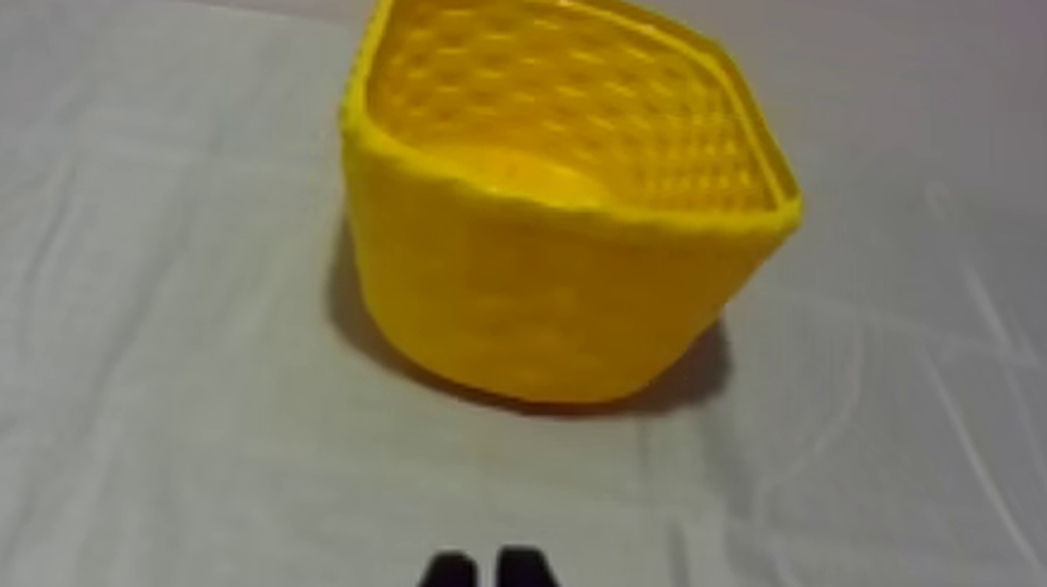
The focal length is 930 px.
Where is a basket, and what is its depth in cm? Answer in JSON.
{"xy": [566, 237], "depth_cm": 30.5}
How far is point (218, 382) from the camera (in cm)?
34.7
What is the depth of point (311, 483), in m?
0.327
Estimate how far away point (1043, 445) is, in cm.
45.7
